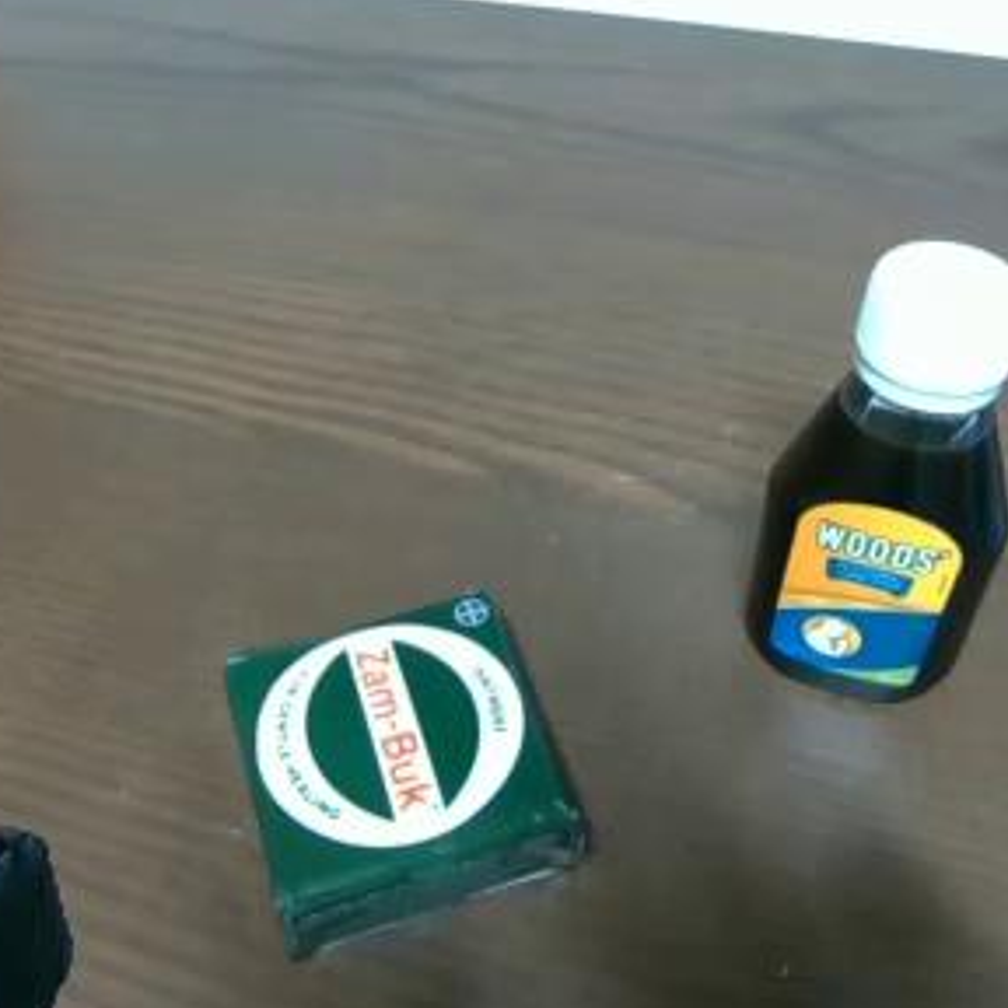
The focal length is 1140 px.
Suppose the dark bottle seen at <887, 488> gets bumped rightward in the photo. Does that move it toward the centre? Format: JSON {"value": "no"}
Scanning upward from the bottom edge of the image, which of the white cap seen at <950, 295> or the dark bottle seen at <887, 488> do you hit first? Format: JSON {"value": "the dark bottle"}
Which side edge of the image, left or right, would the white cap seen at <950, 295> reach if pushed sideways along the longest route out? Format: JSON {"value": "left"}
